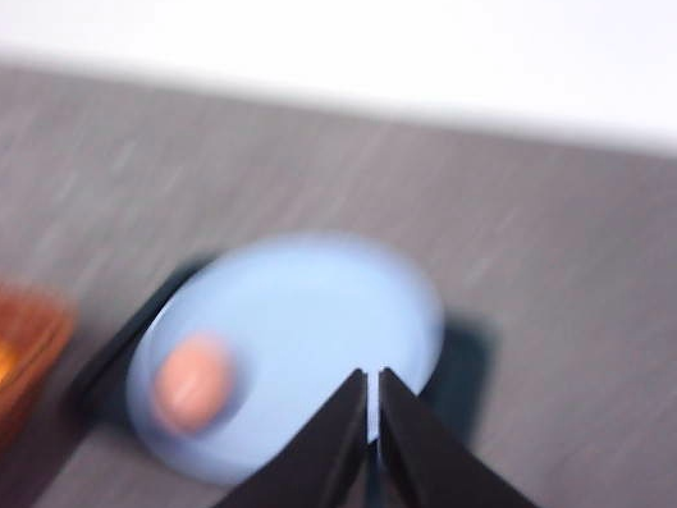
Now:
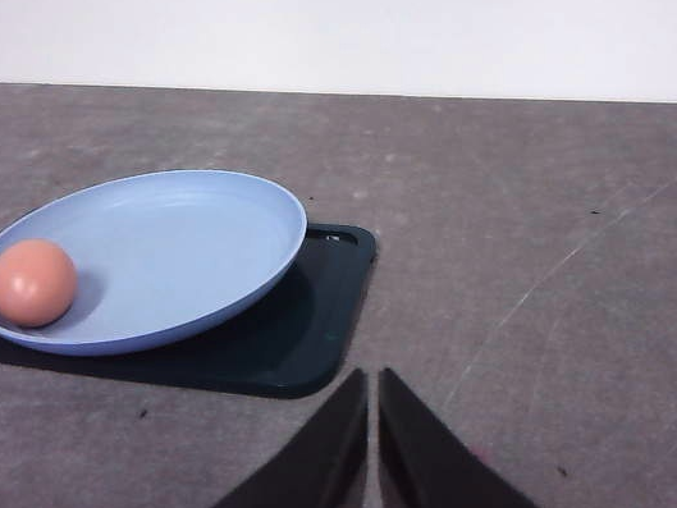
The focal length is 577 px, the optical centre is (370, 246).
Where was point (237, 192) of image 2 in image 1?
[367, 274]
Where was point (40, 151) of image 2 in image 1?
[177, 179]
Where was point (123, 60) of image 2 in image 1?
[248, 70]
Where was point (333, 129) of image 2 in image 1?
[450, 176]
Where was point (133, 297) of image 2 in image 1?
[277, 389]
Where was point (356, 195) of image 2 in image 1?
[475, 273]
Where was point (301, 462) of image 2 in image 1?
on the gripper
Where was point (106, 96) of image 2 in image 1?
[231, 108]
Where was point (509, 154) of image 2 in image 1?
[632, 232]
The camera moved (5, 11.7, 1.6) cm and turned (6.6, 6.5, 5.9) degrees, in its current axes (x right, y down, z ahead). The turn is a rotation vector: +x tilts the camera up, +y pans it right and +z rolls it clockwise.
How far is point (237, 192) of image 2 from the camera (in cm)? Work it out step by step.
Match in image 1: (367, 274)
Lens distortion: small
Without the rotation = (367, 274) rotated by (-6.6, -6.5, -5.9) degrees = (307, 345)
Parallax in y = 345 − 192 = 153 px
Pixels from centre = 345 − 246 = 99 px
Depth = (focal length × move down − pixels from centre × move ahead) / parallax = (577 × 11.7 − 99 × 1.6) / 153 = (6750.9 − 158.4) / 153 = 6592.5 / 153 = 43.1 cm
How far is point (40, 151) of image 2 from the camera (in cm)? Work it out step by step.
Match in image 1: (177, 179)
Lens distortion: small
Without the rotation = (177, 179) rotated by (-6.6, -6.5, -5.9) degrees = (99, 269)
Parallax in y = 269 − 151 = 118 px
Pixels from centre = 269 − 246 = 23 px
Depth = (focal length × move down − pixels from centre × move ahead) / parallax = (577 × 11.7 − 23 × 1.6) / 118 = (6750.9 − 36.8) / 118 = 6714.1 / 118 = 56.9 cm
